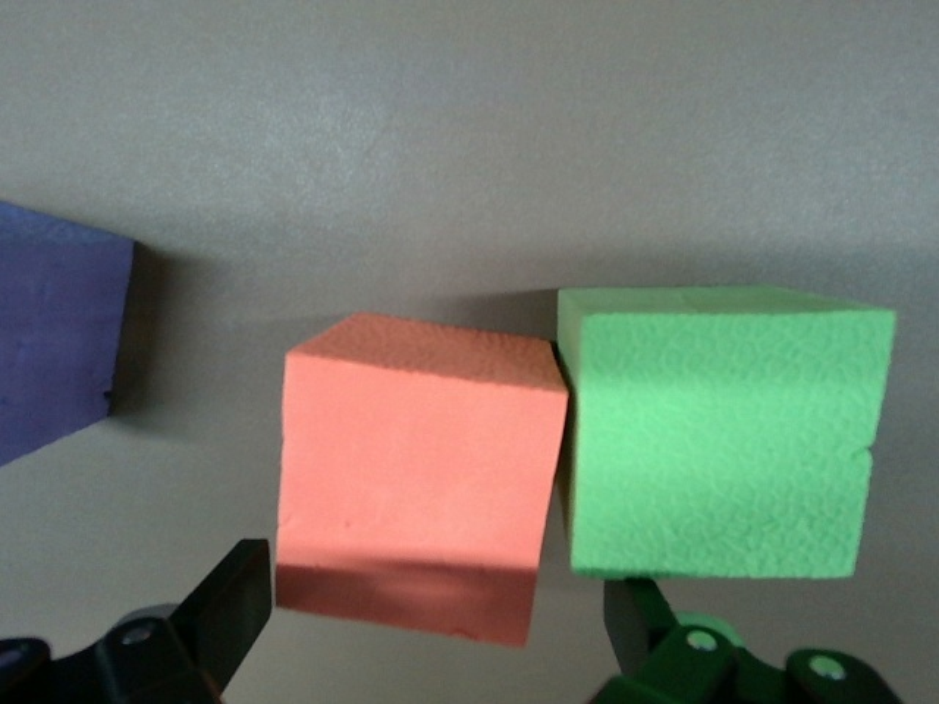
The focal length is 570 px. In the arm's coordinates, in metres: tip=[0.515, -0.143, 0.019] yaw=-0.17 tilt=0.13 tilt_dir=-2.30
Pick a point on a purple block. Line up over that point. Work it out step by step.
Purple block: at (53, 343)
Going straight down, the gripper lands at: (448, 530)
Gap right in the picture ≈ -0.102 m
Gap up in the picture ≈ 0.069 m
Picture right, in the arm's axes = (cos(yaw), sin(yaw)) = (cos(-0.17), sin(-0.17)) = (0.986, -0.169)
Picture up, in the arm's axes = (-sin(yaw), cos(yaw)) = (0.169, 0.986)
Move = gap right × picture right + gap up × picture up = -0.102 × (0.986, -0.169) + 0.069 × (0.169, 0.986) = (-0.089, 0.085) m
New position = tip + move = (0.515, -0.143) + (-0.089, 0.085) = (0.426, -0.058) m
Length of the move = √((-0.089)² + 0.085²) = 0.123 m
Lined up already (within 0.02 m)? 0.123 ≥ 0.02, so no
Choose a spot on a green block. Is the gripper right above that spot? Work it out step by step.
Green block: at (718, 431)
Going straight down, the gripper lands at: (448, 530)
Gap right in the picture ≈ 0.063 m
Gap up in the picture ≈ 0.055 m
Picture right, in the arm's axes = (cos(yaw), sin(yaw)) = (cos(-0.17), sin(-0.17)) = (0.986, -0.169)
Picture up, in the arm's axes = (-sin(yaw), cos(yaw)) = (0.169, 0.986)
Move = gap right × picture right + gap up × picture up = 0.063 × (0.986, -0.169) + 0.055 × (0.169, 0.986) = (0.071, 0.044) m
New position = tip + move = (0.515, -0.143) + (0.071, 0.044) = (0.586, -0.099) m
Length of the move = √(0.071² + 0.044²) = 0.084 m
Lined up (within 0.02 m)? 0.084 ≥ 0.02, so no
